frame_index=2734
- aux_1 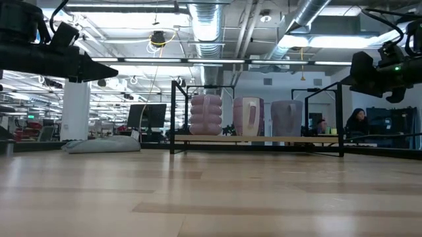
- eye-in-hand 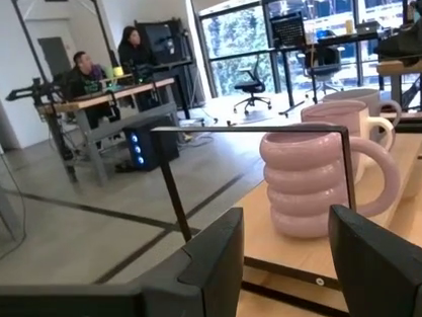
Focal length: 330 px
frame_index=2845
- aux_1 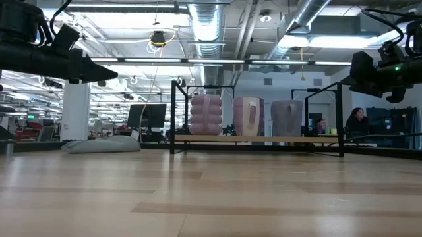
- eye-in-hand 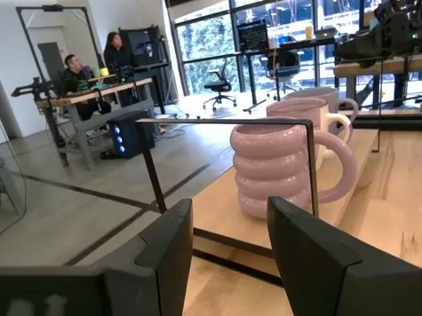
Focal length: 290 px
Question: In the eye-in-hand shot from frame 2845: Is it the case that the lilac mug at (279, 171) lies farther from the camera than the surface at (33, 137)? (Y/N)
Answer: N.

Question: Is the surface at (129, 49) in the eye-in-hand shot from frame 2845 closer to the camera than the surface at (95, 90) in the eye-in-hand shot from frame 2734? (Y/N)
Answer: N.

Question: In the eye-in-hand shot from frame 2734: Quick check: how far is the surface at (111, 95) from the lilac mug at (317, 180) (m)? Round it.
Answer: 3.0

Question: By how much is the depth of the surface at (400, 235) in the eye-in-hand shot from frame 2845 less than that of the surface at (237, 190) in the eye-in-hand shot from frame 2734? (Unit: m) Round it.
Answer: 2.3

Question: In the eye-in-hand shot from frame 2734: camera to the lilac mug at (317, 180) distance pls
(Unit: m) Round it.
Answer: 0.3

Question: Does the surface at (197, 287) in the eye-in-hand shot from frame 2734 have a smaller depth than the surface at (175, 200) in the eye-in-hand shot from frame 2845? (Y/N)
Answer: Y.

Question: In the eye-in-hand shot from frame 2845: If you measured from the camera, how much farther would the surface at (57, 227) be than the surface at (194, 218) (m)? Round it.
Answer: 1.9

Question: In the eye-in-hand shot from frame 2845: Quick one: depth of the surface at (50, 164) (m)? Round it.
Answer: 3.8

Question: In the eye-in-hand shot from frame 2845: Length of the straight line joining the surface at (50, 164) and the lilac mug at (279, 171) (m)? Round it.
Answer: 4.2

